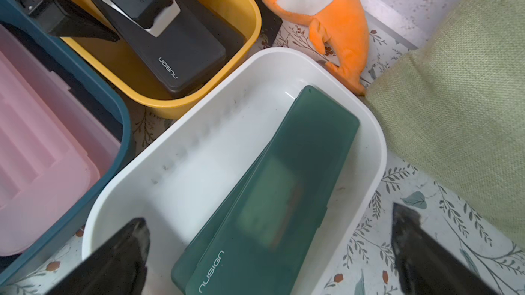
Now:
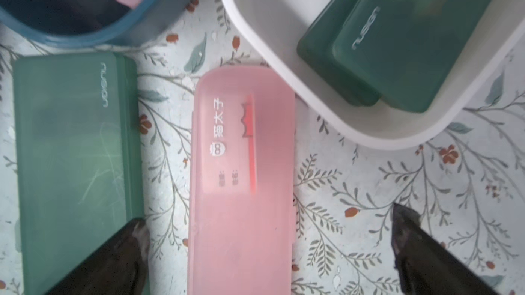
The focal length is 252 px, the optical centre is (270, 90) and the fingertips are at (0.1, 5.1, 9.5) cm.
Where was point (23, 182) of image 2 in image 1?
out of view
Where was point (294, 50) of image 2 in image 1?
[168, 274]
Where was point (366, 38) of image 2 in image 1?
[212, 280]
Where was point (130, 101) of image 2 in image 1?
out of view
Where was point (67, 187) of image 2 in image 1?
out of view
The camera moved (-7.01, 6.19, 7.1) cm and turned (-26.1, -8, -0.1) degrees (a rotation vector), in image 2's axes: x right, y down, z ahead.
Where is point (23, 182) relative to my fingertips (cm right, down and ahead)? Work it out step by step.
Match in image 1: out of view, so can't triangulate
Depth ≈ 16.5 cm
Right of the camera ≈ -16.2 cm
Down from the camera ≈ 5.7 cm
From the fingertips = (right, down, depth) - fingertips = (-16.2, 5.7, 16.5) - (0.1, 5.1, 9.5) = (-16.3, 0.6, 7.0) cm
Is that point where the fingertips would close? no
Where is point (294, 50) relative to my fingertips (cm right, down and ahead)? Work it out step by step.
Match in image 1: (168, 274)
Lens distortion: small, but non-square pixels can throw off triangulation
Depth ≈ 19.6 cm
Right of the camera ≈ 1.9 cm
Down from the camera ≈ -2.9 cm
From the fingertips = (right, down, depth) - fingertips = (1.9, -2.9, 19.6) - (0.1, 5.1, 9.5) = (1.8, -8.0, 10.1) cm
Is that point where the fingertips would close? no
